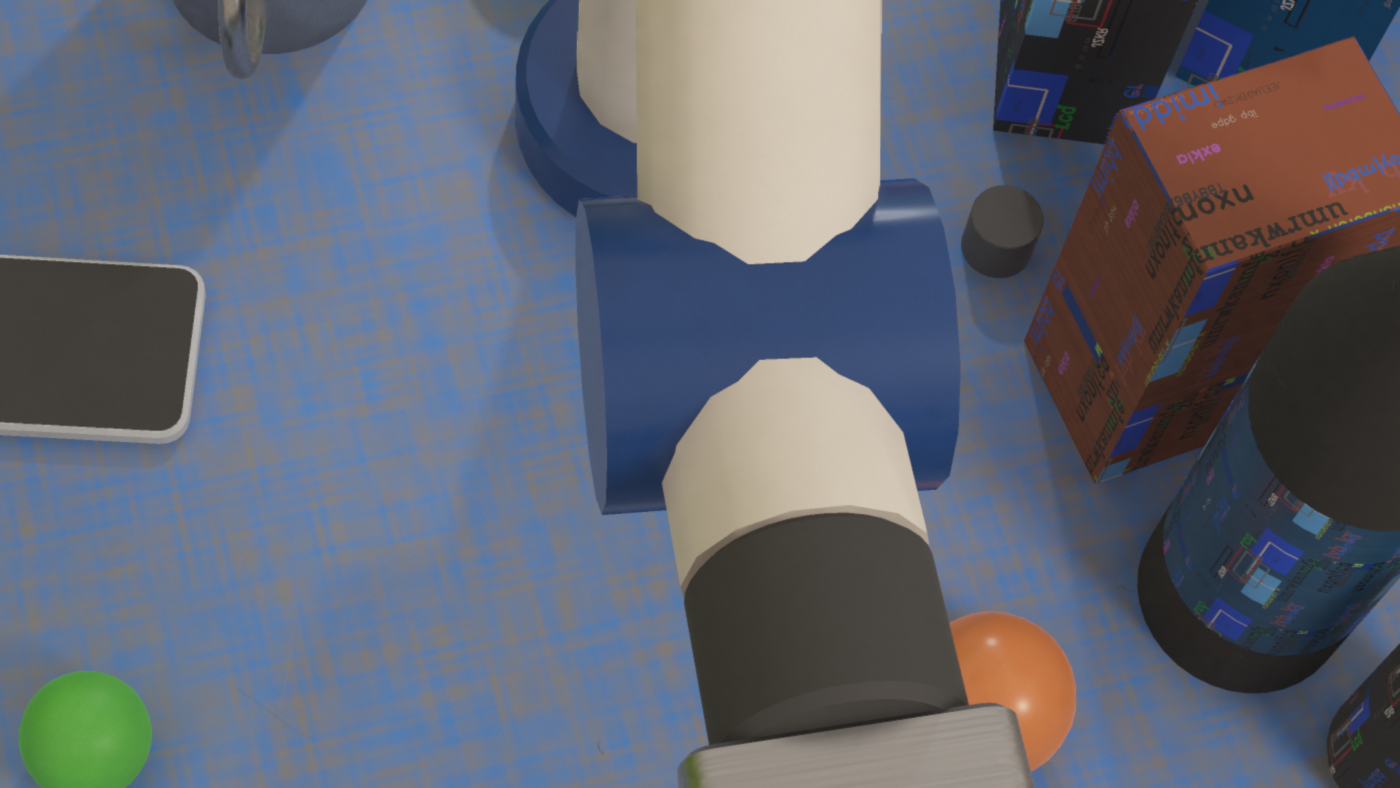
Camera-to-point 158,310 range? Give it in centimetres. Digits only.
92.7
What's the distance from my viewpoint to point 501,568? Give it in centimetres. Digits only.
90.2
the box at 1209,246 or the cylinder at 1002,231 nearer to camera
box
Guess how far the ball at 85,732 is from the lens. Give it in centimetres. Digits only.
82.2
Which lies at the greater depth: point 898,233 or point 1363,577?
point 1363,577
